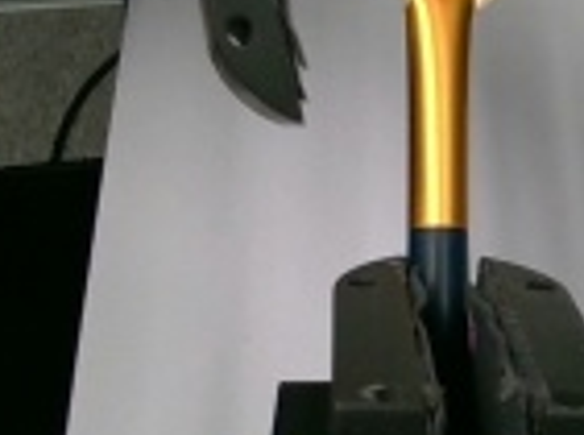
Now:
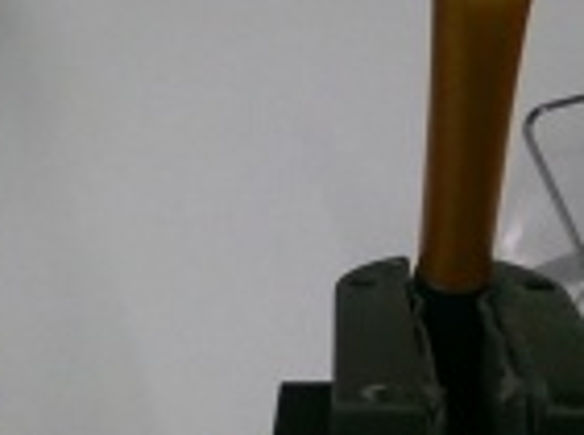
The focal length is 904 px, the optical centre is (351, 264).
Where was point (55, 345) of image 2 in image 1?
out of view
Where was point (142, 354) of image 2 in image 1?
out of view
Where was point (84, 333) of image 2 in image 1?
out of view
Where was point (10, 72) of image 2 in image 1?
out of view
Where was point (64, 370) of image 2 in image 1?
out of view
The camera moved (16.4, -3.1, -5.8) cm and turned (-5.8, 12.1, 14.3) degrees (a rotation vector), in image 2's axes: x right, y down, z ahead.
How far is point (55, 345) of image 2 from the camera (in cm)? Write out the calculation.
Same point in image 1: out of view, so can't triangulate
Depth by eye ≈ 29.0 cm
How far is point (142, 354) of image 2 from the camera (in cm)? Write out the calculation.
Same point in image 1: out of view, so can't triangulate
Depth by eye ≈ 28.8 cm
